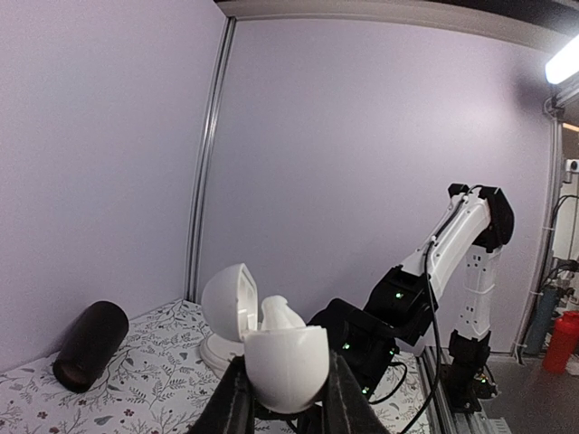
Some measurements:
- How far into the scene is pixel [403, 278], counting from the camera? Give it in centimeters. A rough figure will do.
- roughly 38 cm
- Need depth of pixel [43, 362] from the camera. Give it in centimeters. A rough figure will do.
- roughly 41 cm
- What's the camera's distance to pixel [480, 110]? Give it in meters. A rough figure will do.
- roughly 0.70 m
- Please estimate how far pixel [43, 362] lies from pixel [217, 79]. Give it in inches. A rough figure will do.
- roughly 35 in
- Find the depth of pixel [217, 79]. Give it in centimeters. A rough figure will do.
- roughly 90 cm
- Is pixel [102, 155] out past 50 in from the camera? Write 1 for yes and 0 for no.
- 0
